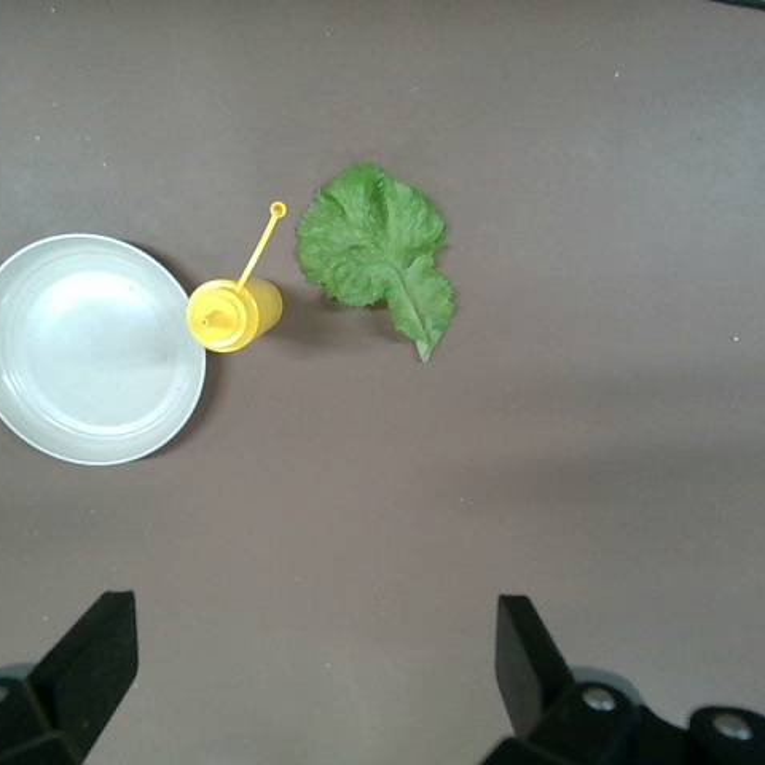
Carrying the yellow squeeze bottle to the leaf means a horizontal move to the right in the frame.
Gripper direction (vertical, image) to get away from the leaf: down.
